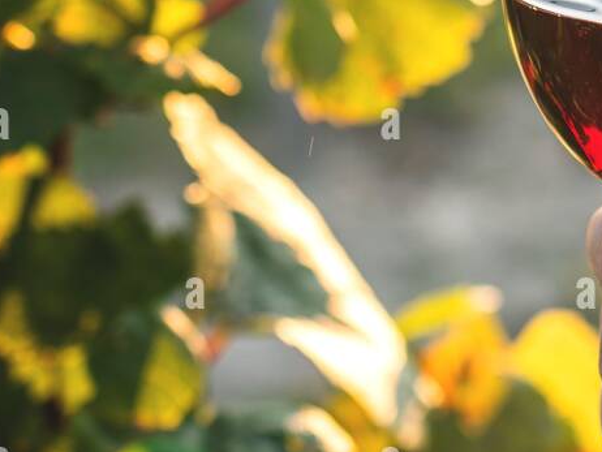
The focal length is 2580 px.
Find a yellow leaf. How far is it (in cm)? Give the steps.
Position in the image: (306, 233)
Edges: (185, 94), (399, 416)
Apparent size = sqrt((399 - 185)^2 + (416 - 94)^2) = 387 px
True size: about 9.5 cm
Distance = focal length * true size / apparent size = 2580 * 9.5 / 387 = 63.3 cm
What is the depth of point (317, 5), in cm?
62.1
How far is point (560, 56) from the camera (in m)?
0.558
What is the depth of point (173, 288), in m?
0.586
